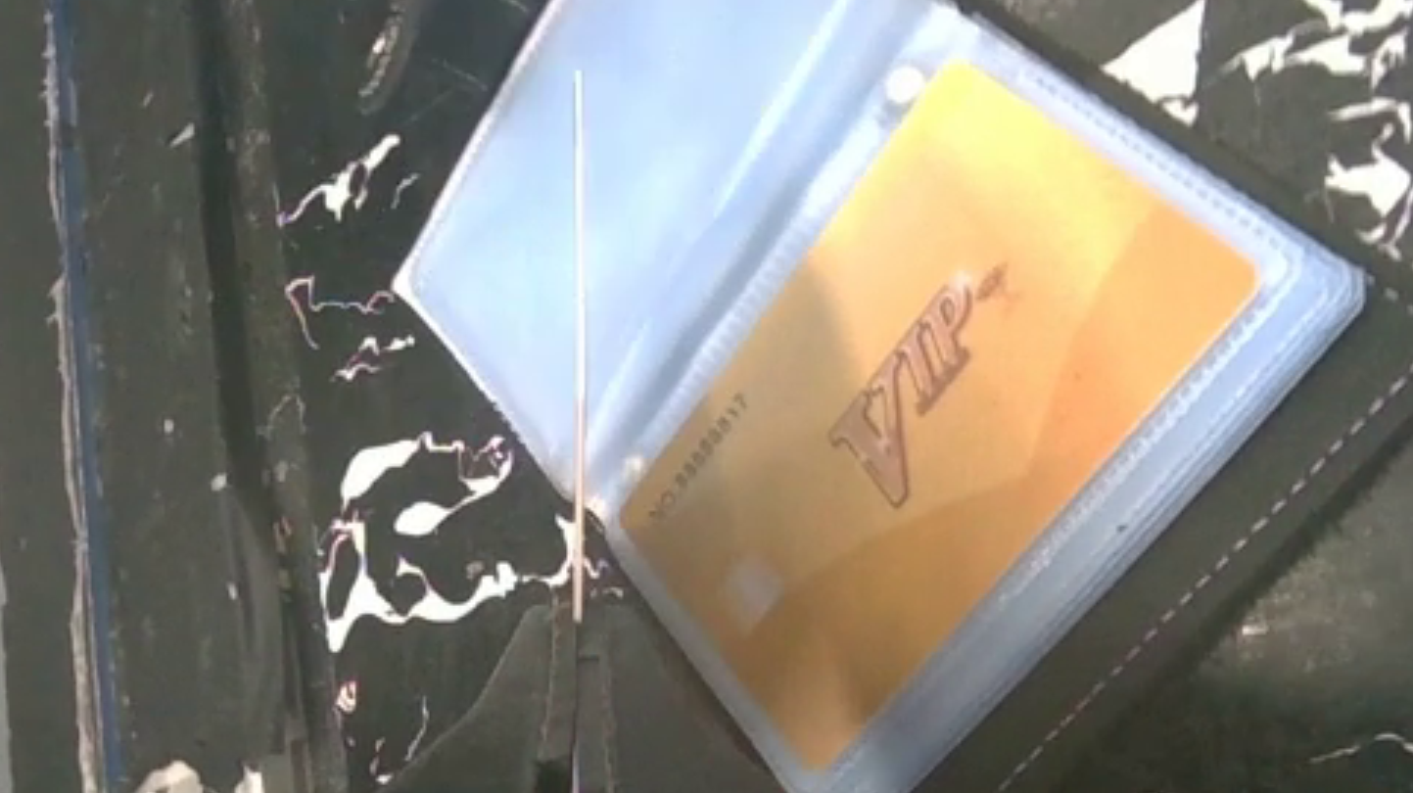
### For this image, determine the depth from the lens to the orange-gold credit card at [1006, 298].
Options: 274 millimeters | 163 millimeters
163 millimeters

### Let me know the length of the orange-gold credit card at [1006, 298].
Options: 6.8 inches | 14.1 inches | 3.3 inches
3.3 inches

